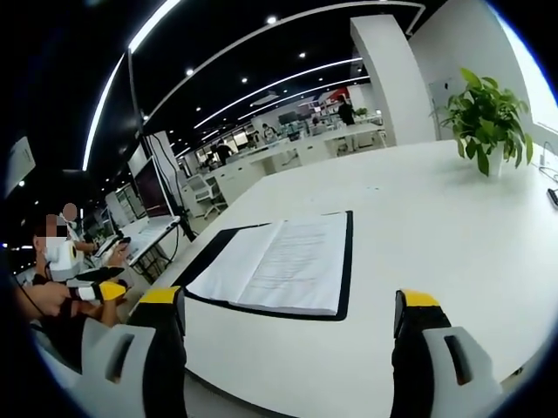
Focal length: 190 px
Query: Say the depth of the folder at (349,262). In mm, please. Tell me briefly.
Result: I'd estimate 326 millimeters.
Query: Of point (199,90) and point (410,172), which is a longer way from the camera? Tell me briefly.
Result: I think point (199,90).
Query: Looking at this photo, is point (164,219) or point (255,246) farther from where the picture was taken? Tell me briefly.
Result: Point (164,219) is further away.
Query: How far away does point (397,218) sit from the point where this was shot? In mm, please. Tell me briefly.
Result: About 382 millimeters.
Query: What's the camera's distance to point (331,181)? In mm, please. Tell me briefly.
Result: It's 743 millimeters away.
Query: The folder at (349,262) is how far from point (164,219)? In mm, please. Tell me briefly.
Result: Straight line: 665 millimeters.
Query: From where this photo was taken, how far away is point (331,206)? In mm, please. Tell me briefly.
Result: 551 millimeters, roughly.
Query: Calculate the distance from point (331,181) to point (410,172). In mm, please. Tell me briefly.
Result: That's roughly 327 millimeters.
